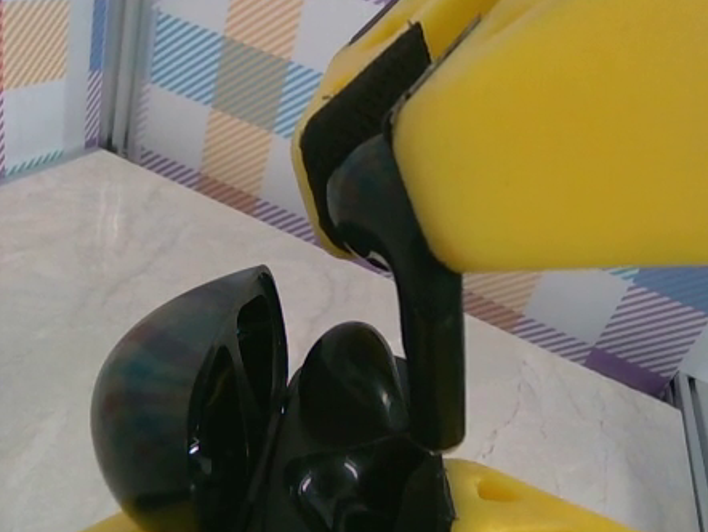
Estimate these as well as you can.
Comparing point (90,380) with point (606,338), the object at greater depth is point (606,338).
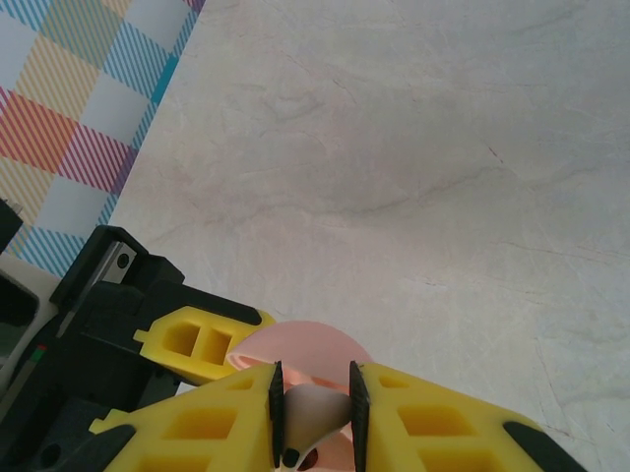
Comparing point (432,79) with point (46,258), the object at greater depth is point (46,258).
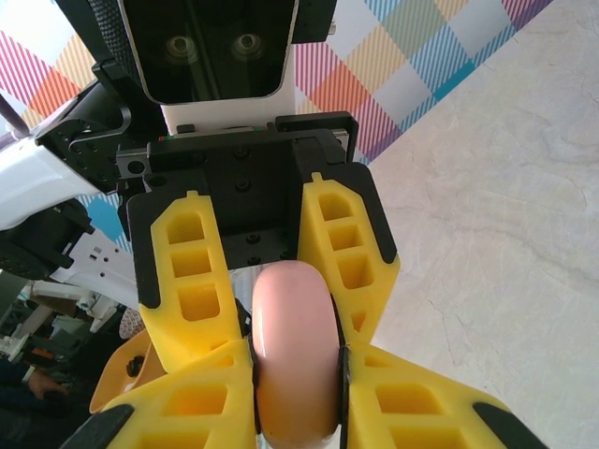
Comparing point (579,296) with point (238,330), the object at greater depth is point (579,296).
